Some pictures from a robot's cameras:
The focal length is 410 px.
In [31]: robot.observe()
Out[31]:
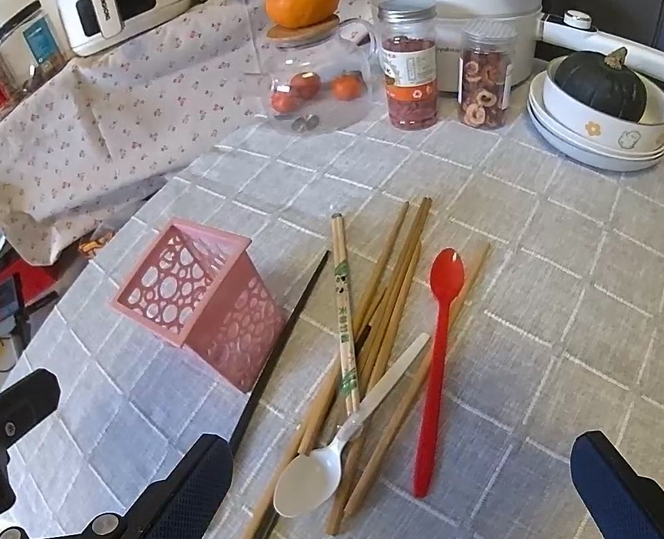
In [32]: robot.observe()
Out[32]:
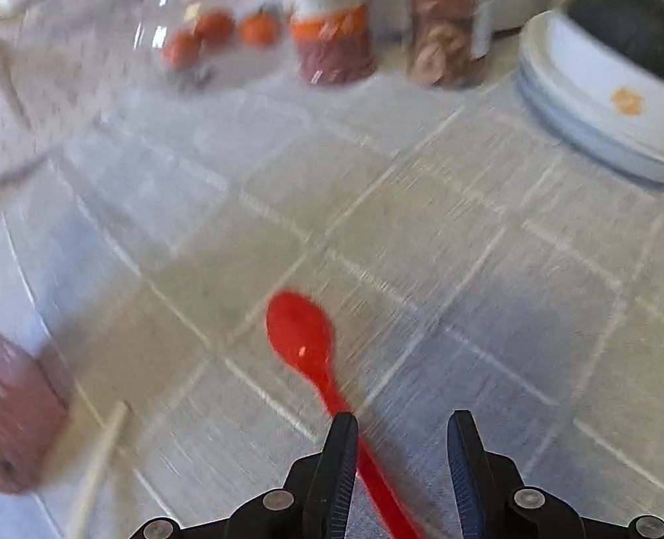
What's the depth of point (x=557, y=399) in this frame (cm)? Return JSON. {"result_cm": 14.2}
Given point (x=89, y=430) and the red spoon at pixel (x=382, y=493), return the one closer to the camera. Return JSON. {"result": "red spoon at pixel (x=382, y=493)"}
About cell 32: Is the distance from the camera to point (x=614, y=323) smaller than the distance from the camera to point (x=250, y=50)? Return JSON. {"result": true}
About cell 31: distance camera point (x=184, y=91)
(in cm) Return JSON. {"result_cm": 62.2}
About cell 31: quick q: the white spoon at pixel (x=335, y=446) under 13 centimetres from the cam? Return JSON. {"result": false}
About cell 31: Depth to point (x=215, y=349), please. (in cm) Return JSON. {"result_cm": 24.7}
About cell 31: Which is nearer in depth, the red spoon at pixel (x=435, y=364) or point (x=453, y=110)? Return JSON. {"result": "red spoon at pixel (x=435, y=364)"}
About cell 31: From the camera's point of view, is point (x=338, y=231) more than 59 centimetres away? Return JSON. {"result": false}
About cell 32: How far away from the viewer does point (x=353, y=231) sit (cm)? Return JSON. {"result_cm": 20.4}
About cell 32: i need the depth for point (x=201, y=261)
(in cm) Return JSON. {"result_cm": 21.4}
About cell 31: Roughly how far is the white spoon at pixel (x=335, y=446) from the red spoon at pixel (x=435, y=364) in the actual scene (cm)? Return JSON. {"result_cm": 8.9}
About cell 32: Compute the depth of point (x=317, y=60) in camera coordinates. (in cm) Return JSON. {"result_cm": 26.0}
